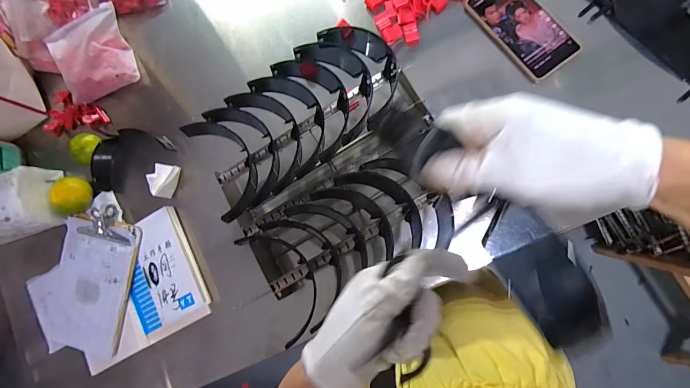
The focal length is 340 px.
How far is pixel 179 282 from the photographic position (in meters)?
0.54

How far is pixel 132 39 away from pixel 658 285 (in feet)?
5.28

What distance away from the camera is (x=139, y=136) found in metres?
0.58

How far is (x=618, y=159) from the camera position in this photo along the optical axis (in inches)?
7.02

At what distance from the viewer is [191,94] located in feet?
2.24

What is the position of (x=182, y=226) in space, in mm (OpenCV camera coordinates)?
(-266, 53, 559)

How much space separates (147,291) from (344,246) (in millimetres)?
350

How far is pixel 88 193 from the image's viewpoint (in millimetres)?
603

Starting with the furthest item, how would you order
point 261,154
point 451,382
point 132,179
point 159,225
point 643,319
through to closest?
point 643,319, point 132,179, point 159,225, point 261,154, point 451,382

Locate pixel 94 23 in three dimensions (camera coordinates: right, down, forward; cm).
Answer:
(-43.5, -29.6, 59.4)

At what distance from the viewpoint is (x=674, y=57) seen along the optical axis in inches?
20.91

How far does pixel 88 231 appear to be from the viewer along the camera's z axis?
1.910 ft

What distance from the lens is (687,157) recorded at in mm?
181

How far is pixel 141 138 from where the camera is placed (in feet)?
1.90

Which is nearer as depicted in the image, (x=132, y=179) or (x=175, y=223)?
(x=175, y=223)

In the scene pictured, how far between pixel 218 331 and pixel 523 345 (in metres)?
0.44

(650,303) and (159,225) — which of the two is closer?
(159,225)

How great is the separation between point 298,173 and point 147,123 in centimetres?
32.7

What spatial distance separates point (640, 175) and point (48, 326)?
2.620ft

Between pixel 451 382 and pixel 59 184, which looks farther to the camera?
pixel 59 184

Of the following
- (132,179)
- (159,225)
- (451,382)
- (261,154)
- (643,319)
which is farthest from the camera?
(643,319)

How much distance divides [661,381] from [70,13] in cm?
183.1

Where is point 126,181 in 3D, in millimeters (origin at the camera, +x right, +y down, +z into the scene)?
(-389, -23, 608)
